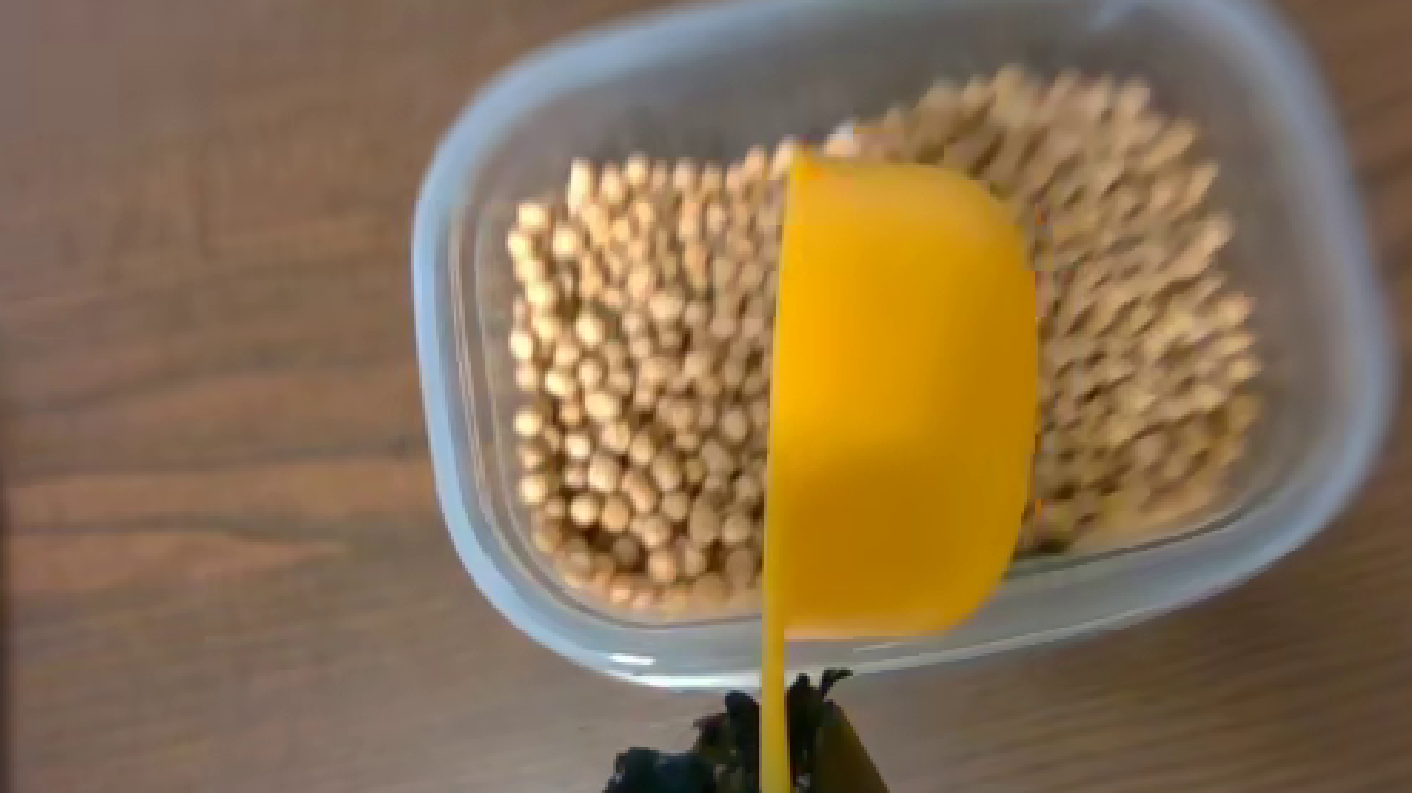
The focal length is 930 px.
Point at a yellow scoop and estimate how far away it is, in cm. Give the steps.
Location: (905, 312)
Opposite edges: (768, 500), (1019, 514)
Apparent size = sqrt((1019 - 768)^2 + (514 - 500)^2) = 251 px
True size ≈ 2.9 cm
Distance from the camera = focal length * true size / apparent size = 930 * 2.9 / 251 = 10.7 cm
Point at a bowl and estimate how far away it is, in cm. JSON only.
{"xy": [777, 61], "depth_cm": 17.0}
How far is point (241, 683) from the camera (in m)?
0.228
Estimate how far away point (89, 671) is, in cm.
23.0
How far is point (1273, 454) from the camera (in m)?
0.157
